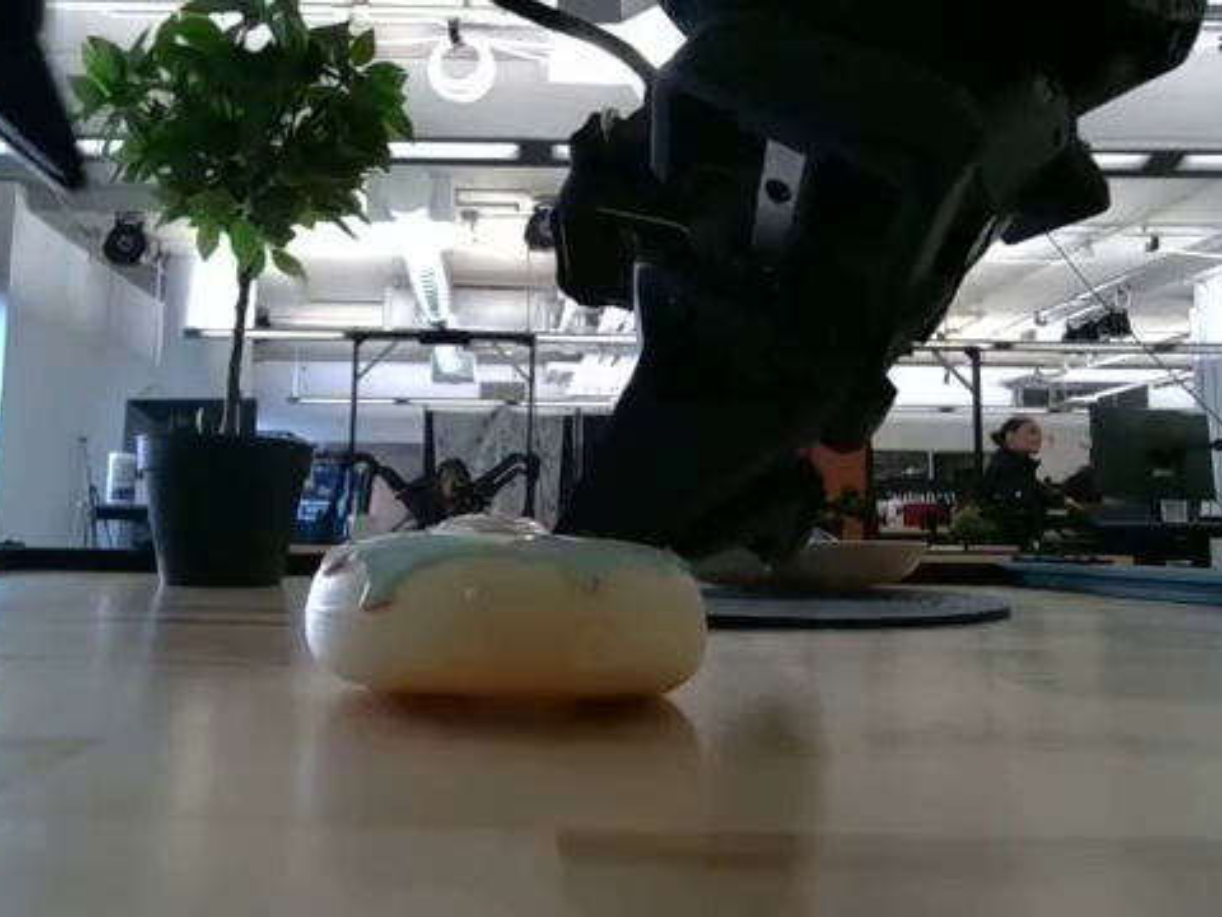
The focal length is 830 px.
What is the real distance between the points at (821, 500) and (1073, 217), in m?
0.120
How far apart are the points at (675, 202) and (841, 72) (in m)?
0.084
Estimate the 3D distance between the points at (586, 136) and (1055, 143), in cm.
13.8
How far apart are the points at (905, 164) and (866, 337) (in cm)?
7.6
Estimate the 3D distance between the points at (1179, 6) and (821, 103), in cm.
18.2
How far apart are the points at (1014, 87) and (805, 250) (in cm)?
10.2
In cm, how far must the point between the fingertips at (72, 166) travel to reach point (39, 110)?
2.5
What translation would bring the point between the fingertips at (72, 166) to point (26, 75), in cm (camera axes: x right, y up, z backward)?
-0.1, 2.1, 2.8
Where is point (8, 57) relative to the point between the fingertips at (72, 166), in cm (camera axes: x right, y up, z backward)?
-0.5, 2.5, 3.2
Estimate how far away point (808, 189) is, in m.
0.175
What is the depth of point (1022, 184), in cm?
23.8
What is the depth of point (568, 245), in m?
0.265
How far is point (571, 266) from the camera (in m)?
0.273
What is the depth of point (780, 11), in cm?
23.5
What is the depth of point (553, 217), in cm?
25.2
